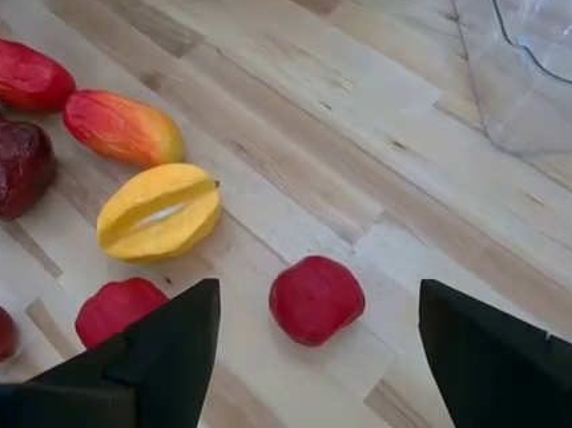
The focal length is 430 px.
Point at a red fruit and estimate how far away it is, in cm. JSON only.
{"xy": [318, 302], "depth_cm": 28.5}
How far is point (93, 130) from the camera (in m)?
0.365
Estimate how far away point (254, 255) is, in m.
0.361
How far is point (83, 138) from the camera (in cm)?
37.1
